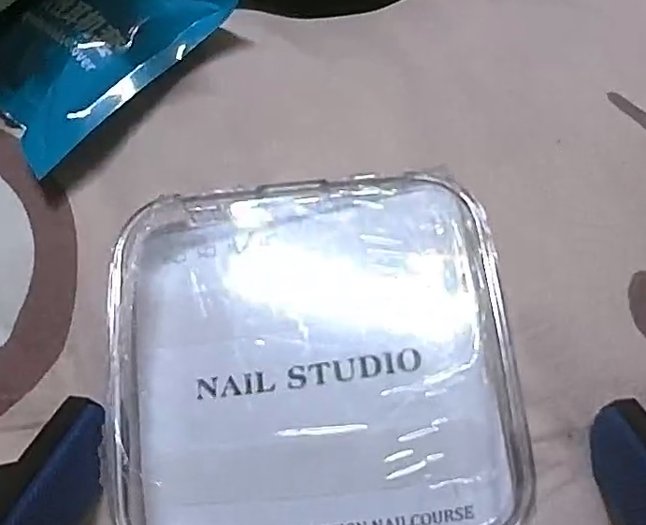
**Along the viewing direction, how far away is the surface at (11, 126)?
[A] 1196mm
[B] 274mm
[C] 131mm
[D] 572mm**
[C]

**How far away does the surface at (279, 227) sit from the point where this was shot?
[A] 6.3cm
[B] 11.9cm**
[B]

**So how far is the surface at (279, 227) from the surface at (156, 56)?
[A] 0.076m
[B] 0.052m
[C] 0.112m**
[B]

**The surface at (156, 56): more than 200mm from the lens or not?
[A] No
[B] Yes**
[A]

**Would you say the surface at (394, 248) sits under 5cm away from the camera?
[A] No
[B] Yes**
[A]

